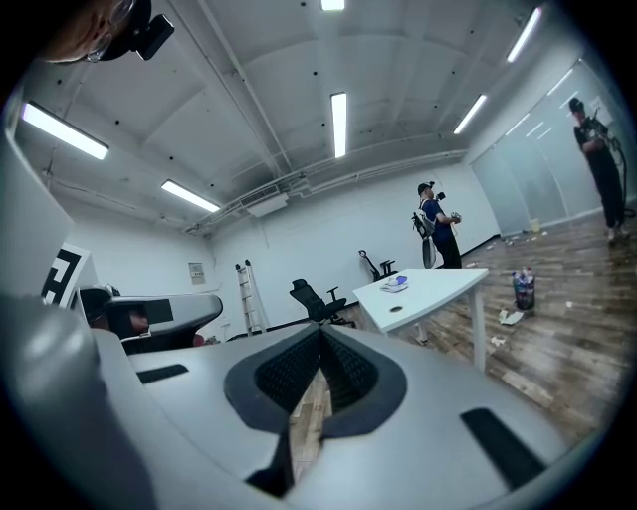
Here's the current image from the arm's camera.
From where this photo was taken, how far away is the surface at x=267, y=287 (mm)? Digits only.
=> 3626
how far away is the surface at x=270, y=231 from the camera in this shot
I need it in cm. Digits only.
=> 376
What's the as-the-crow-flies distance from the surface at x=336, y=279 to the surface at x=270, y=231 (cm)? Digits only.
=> 208
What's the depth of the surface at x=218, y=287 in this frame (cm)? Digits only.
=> 376
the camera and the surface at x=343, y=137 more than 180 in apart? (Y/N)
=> N.
